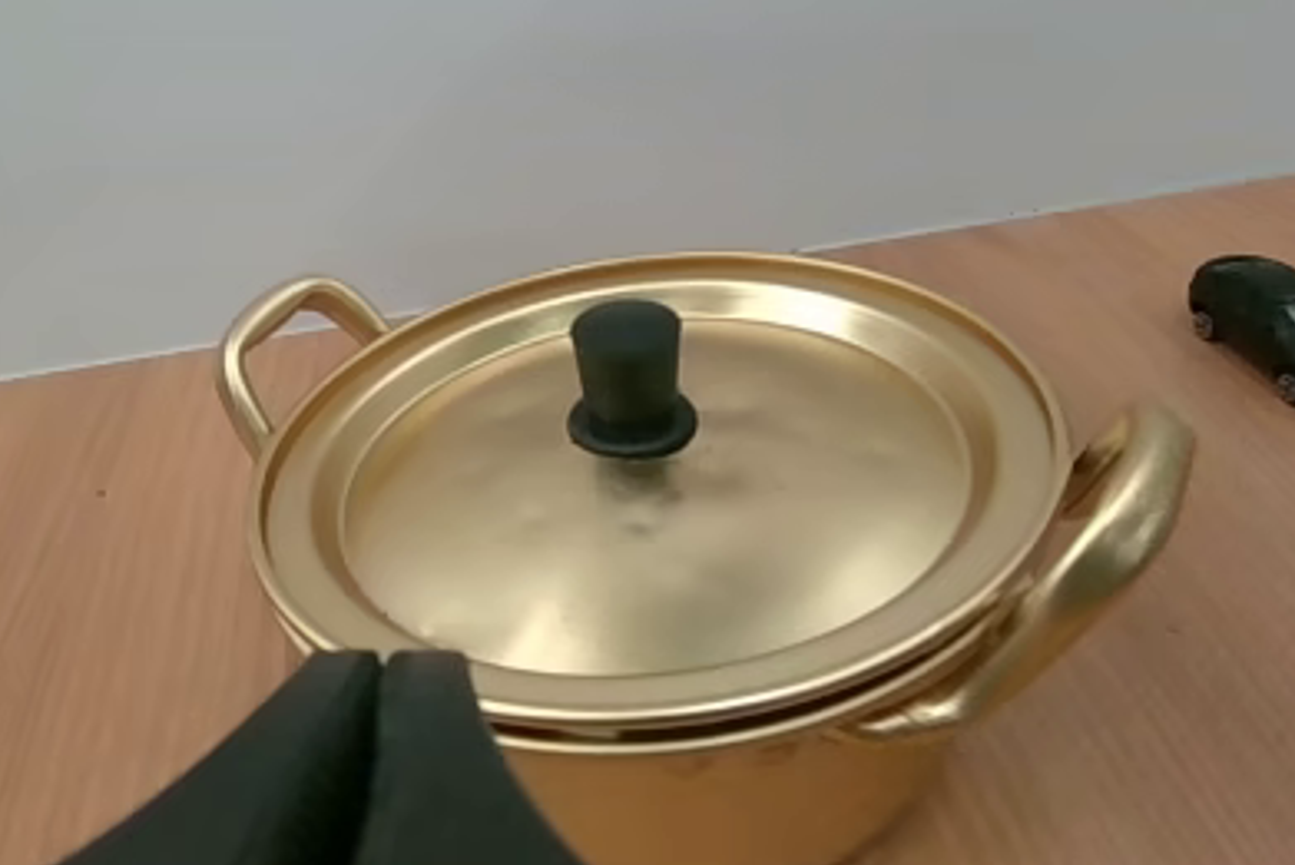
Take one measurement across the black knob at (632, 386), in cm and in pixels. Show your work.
Physical size ≈ 3.3 cm
Edge pixels: (632, 299), (632, 459)
Size in the image = 459 - 299 = 160 px
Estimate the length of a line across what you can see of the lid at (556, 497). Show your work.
Physical size ≈ 16.1 cm
Edge pixels: (257, 518), (1063, 464)
Size in the image = √((1063 - 257)² + (518 - 464)²) = 808 px
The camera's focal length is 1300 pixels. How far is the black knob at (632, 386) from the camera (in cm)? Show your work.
Distance from the camera = focal length · physical size / size in the image = 1300 · 3.3 / 160 = 26.8 cm
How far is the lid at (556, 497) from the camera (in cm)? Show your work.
Distance from the camera = focal length · physical size / size in the image = 1300 · 16.1 / 808 = 25.9 cm
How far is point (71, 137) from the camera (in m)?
0.455
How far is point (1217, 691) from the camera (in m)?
0.287
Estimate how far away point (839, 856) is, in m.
0.253
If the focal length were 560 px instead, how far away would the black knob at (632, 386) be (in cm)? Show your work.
Distance from the camera = focal length · physical size / size in the image = 560 · 3.3 / 160 = 11.6 cm
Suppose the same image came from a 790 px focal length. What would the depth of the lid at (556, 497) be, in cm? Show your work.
Distance from the camera = focal length · physical size / size in the image = 790 · 16.1 / 808 = 15.7 cm
